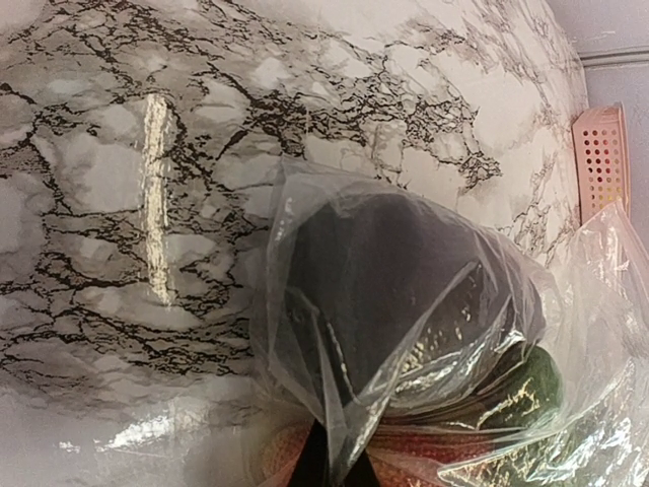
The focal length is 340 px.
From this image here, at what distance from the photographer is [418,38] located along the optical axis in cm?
16.9

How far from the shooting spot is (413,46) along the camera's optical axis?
16.6 cm

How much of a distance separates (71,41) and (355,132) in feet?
0.387

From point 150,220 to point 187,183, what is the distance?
0.017m

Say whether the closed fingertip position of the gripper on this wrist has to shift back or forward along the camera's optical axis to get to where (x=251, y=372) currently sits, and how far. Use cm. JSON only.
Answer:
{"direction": "forward", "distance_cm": 3.0}

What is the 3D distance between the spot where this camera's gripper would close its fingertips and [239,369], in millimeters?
45

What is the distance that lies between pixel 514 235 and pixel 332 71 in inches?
8.50

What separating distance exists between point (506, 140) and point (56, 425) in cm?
32.5

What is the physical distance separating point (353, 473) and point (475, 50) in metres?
0.269

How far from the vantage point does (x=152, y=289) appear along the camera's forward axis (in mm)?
98

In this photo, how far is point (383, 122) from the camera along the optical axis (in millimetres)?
155

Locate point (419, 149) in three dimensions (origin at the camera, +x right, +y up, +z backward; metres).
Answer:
(0.047, 0.054, -0.173)

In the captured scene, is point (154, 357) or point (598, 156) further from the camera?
point (598, 156)

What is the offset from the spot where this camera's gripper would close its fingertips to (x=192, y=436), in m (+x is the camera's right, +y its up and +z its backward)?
(-0.053, -0.017, -0.015)

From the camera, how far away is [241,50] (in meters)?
0.108

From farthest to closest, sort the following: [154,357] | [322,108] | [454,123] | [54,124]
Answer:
1. [454,123]
2. [322,108]
3. [154,357]
4. [54,124]

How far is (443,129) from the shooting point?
18.7 centimetres

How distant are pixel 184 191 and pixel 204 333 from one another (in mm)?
48

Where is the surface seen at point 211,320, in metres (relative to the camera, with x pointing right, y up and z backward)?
(-0.041, -0.024, -0.112)

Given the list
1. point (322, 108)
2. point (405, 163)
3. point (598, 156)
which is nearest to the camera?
point (322, 108)

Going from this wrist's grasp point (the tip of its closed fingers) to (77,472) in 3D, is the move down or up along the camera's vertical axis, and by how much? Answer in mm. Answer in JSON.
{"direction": "down", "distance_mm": 25}

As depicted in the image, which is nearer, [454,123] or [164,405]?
[164,405]

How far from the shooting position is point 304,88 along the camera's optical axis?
12.7 centimetres

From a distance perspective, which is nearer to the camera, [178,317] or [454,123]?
[178,317]

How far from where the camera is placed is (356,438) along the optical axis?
0.076 m

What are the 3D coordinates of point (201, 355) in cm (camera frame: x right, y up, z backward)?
(-4.5, -3.7, -11.0)

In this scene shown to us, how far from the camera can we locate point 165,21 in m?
0.089
